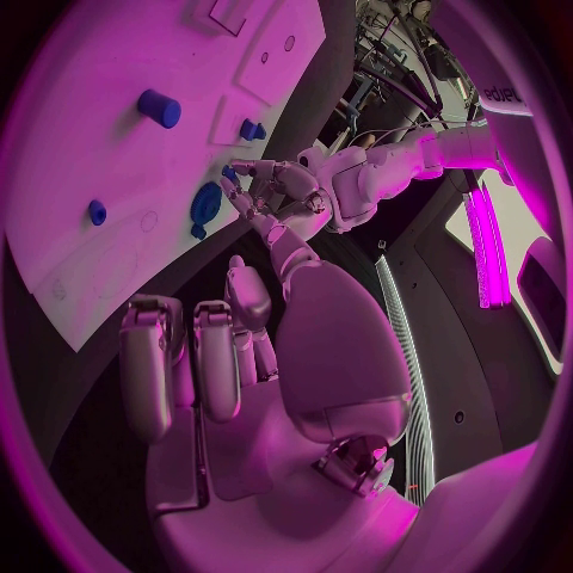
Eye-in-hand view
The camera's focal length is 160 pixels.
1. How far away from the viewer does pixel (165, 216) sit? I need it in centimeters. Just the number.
16.8
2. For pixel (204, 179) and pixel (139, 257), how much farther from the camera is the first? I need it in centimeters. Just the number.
4.4
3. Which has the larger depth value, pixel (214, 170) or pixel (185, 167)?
pixel (214, 170)
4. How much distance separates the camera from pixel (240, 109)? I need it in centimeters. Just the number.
15.8
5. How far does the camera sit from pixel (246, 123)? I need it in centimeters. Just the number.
18.0
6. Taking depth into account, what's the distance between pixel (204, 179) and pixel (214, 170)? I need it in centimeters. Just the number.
1.9
